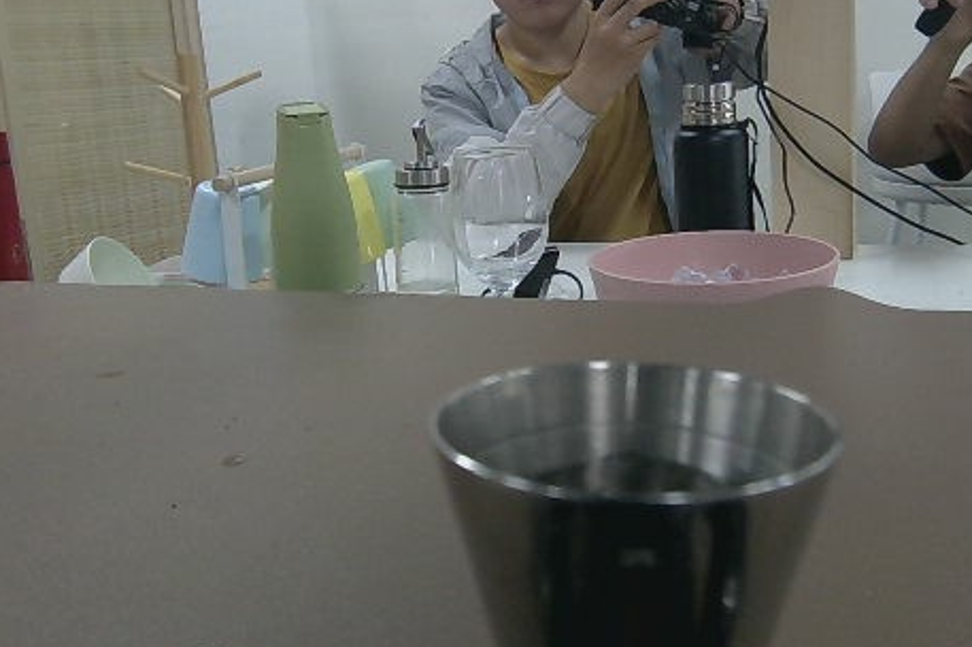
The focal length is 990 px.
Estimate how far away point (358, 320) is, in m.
0.639
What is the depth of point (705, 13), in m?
1.172
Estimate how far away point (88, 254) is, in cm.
90.4
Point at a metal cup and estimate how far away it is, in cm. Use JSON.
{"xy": [634, 501], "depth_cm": 16.2}
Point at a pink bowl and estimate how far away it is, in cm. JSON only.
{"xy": [734, 262], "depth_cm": 86.7}
